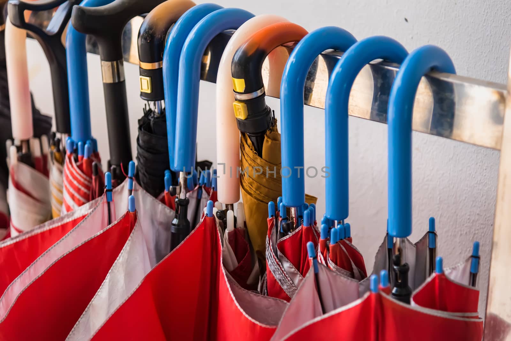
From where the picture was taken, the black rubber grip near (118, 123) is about 90.5 centimetres away.
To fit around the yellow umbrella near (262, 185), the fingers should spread 8.0 centimetres.
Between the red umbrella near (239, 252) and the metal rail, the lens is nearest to the metal rail.
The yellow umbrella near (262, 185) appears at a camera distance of 80.7 centimetres.
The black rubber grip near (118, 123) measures 2.5 centimetres across.
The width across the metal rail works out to 4.9 centimetres.
